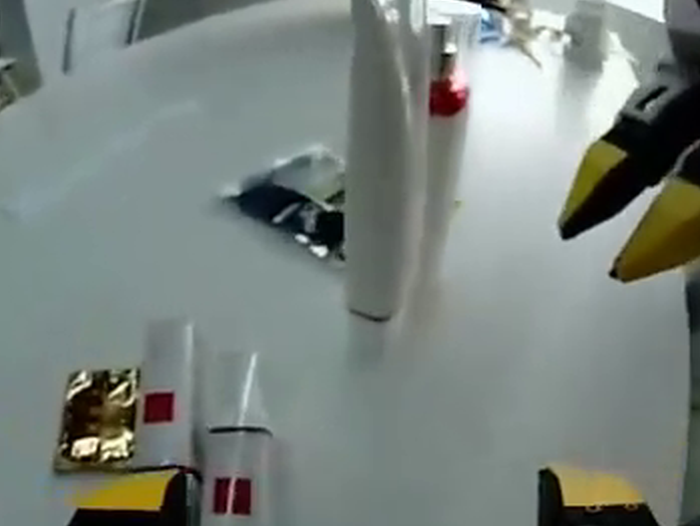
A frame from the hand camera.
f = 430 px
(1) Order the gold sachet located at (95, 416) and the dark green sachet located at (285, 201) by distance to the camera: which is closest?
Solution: gold sachet
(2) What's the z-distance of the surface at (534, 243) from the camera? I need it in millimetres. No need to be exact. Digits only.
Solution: 295
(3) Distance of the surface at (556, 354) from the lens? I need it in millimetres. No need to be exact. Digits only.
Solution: 223
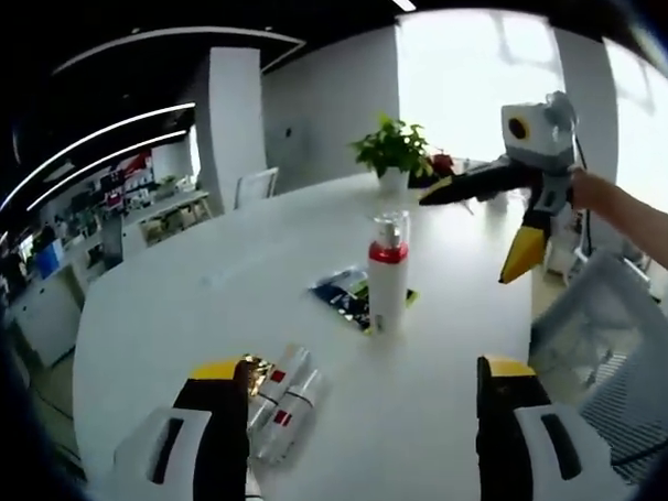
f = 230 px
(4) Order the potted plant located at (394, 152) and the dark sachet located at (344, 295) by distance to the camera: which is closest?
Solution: dark sachet
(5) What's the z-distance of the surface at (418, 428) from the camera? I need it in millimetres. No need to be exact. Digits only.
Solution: 170
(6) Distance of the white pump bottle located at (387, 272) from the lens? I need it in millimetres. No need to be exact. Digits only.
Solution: 242
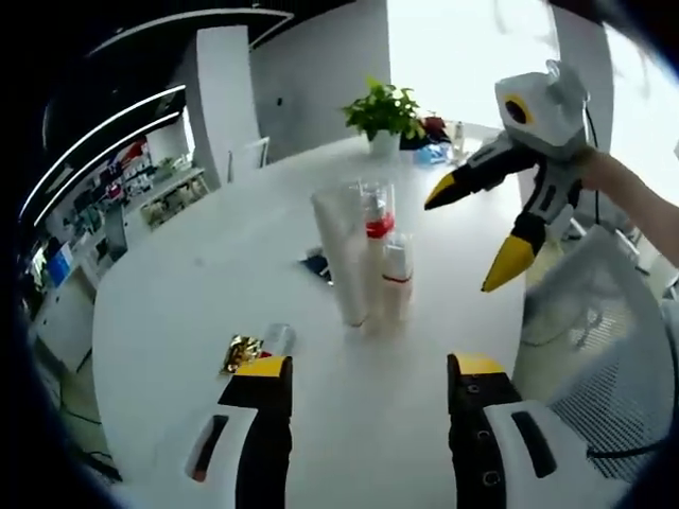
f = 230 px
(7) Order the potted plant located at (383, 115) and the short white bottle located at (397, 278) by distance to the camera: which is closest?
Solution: short white bottle
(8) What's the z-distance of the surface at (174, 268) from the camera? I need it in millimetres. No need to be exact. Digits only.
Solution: 414
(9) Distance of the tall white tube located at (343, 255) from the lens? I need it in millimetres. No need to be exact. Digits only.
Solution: 179
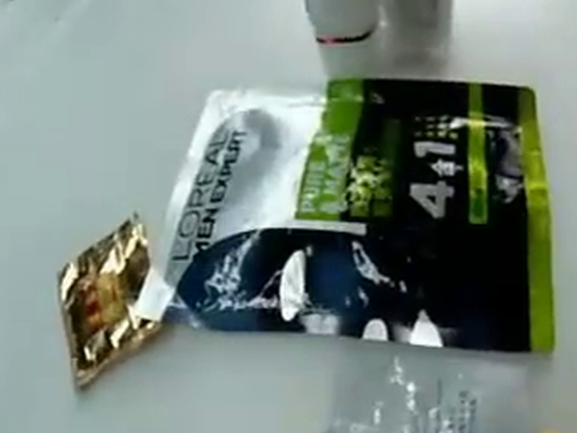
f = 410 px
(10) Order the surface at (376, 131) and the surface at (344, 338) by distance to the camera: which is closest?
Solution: surface at (344, 338)
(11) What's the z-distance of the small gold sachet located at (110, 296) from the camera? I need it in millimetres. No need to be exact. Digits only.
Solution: 173
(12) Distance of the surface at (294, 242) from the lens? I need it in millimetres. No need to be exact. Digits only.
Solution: 151
